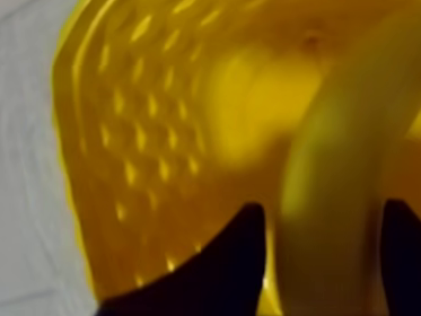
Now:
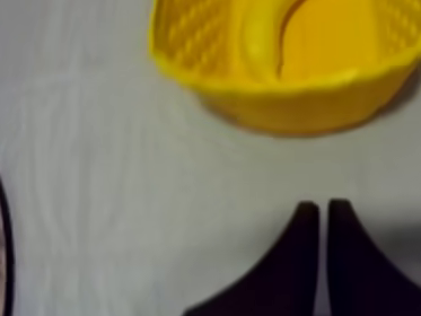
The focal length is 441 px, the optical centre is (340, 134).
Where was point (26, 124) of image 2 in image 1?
out of view
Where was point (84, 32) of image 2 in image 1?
[28, 217]
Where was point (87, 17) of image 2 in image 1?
[22, 192]
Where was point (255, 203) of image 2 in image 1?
out of view
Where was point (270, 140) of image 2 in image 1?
out of view
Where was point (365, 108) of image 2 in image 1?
out of view
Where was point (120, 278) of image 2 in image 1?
out of view
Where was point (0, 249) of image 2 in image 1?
out of view
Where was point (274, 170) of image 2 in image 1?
out of view
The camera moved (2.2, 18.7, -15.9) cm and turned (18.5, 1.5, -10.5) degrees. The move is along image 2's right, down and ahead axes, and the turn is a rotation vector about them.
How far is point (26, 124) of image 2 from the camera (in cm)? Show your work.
Same point in image 1: out of view, so can't triangulate
Depth ≈ 32.9 cm
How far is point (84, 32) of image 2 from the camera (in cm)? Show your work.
Same point in image 1: (28, 217)
Lens distortion: too large to triangulate
Depth ≈ 36.5 cm
